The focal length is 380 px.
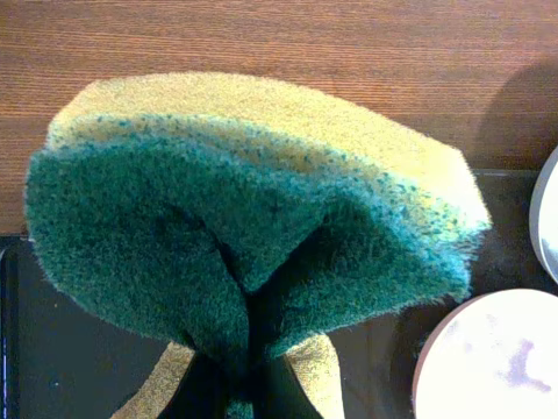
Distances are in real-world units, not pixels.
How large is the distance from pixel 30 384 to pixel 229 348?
0.31m

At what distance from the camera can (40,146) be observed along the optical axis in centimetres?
28.3

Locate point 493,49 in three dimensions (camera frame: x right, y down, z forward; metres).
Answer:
(0.196, -0.147, 0.364)

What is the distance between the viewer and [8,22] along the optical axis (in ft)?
0.91

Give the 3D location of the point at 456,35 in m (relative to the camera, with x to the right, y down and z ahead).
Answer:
(0.160, -0.158, 0.356)

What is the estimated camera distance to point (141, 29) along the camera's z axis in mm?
298

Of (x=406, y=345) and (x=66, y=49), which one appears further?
(x=406, y=345)

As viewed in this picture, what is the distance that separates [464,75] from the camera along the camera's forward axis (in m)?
0.36

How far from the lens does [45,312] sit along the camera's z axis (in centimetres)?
28.5

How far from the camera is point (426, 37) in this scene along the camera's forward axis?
35.0 cm

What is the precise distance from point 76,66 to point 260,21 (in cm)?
15.7

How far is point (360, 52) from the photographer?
33.7 centimetres

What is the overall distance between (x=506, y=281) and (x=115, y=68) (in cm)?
39.6

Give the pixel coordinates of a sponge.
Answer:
[255,221]

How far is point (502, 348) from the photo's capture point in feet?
1.18

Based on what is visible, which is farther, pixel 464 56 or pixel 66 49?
pixel 464 56

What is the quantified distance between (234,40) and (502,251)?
1.017 feet

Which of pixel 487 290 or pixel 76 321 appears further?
pixel 487 290
